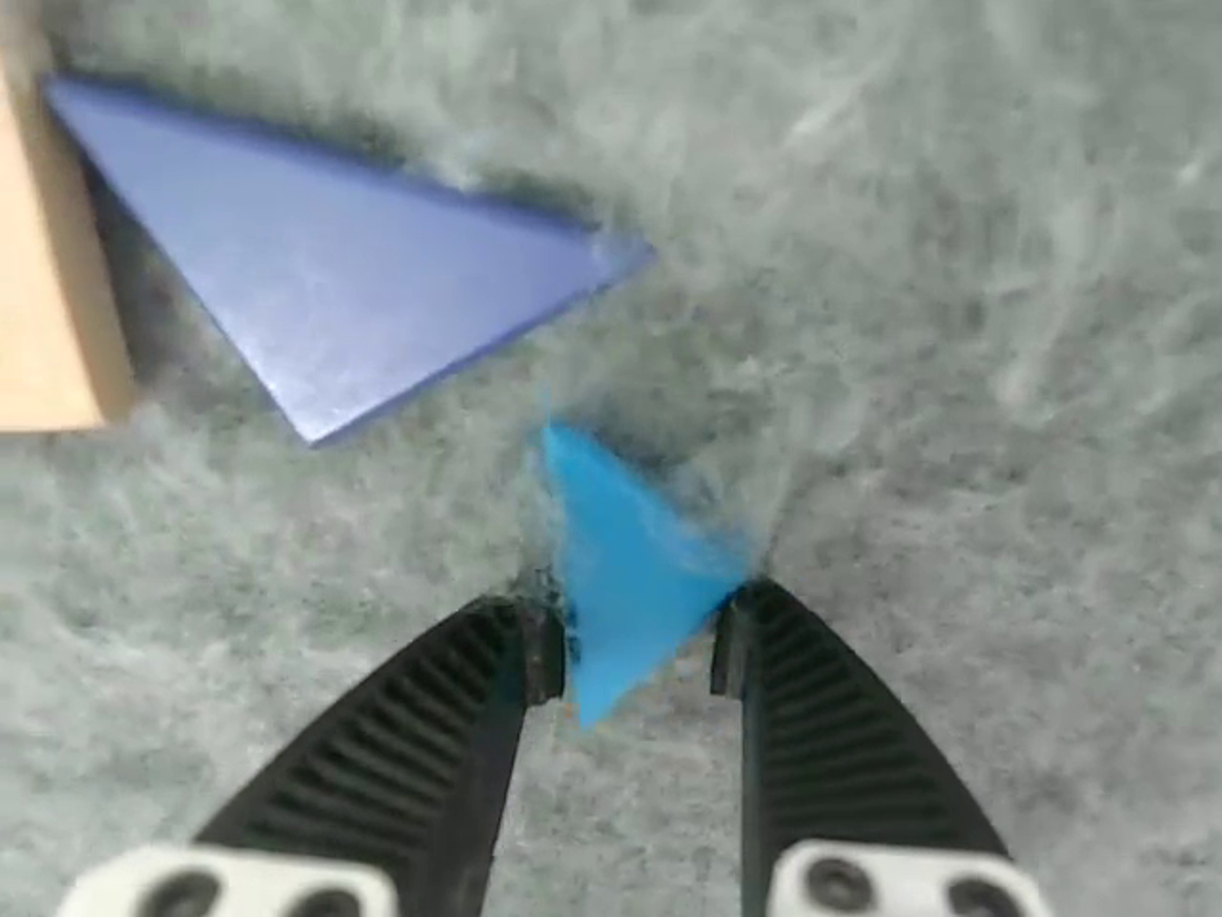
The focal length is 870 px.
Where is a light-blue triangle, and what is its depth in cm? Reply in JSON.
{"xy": [642, 574], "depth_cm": 11.6}
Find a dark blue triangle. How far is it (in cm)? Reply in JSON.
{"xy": [354, 277], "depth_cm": 9.8}
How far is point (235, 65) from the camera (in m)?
0.096
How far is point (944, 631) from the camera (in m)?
0.121
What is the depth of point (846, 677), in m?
0.102
